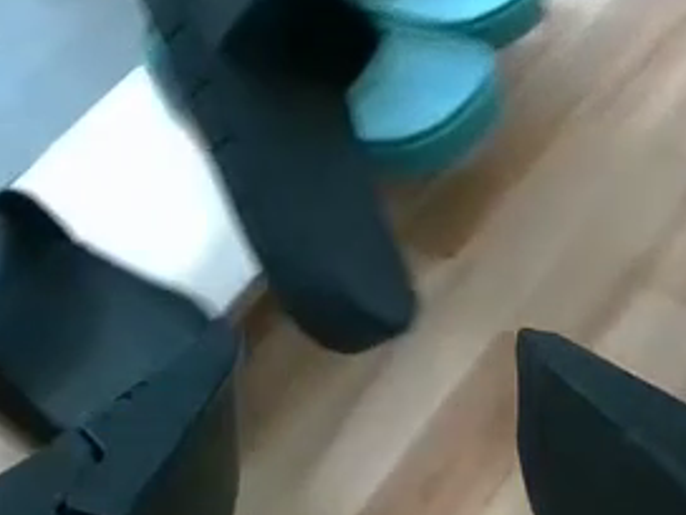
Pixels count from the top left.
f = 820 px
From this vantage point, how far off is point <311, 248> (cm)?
It's roughly 27.0 centimetres from the lens.

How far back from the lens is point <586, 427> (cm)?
Close to 8.2 centimetres.

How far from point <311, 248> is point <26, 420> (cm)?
I'd say 13.4 centimetres.

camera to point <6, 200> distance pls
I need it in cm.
39.5 centimetres.

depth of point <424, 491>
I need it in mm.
It's roughly 357 millimetres from the lens.

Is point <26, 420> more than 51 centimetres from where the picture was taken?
no

